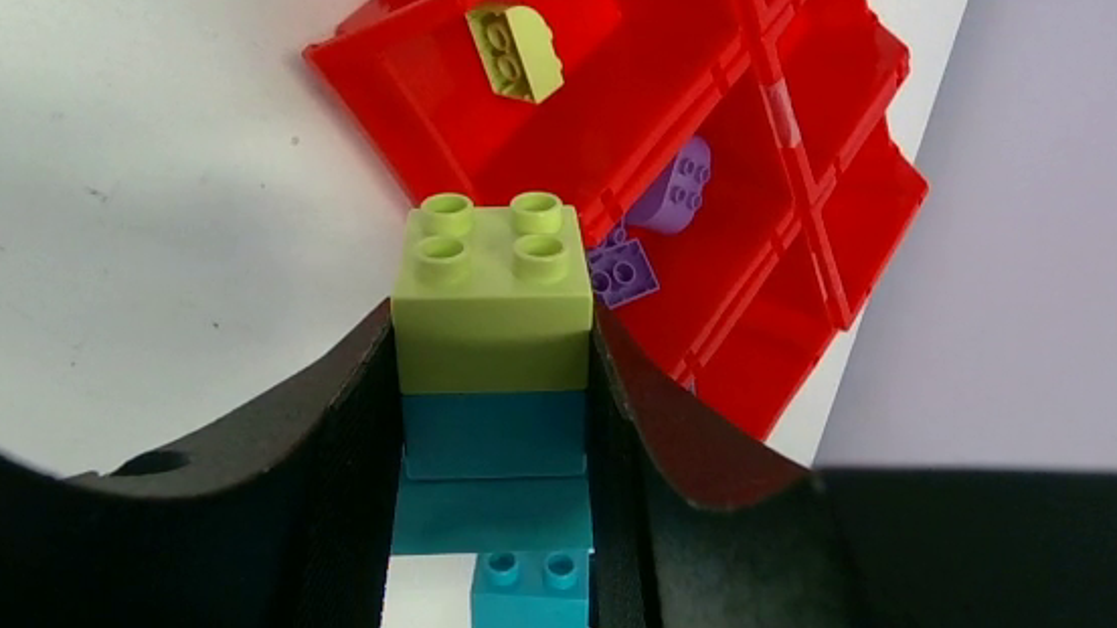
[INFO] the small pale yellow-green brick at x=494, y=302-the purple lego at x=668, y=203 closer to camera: The small pale yellow-green brick.
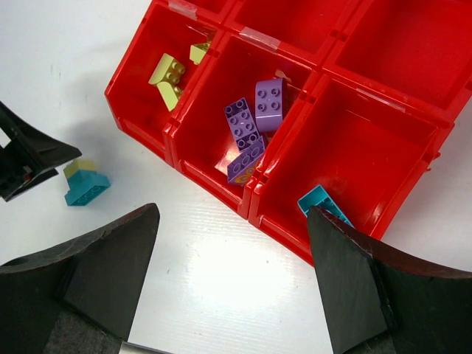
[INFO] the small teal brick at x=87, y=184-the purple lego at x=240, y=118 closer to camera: The purple lego.
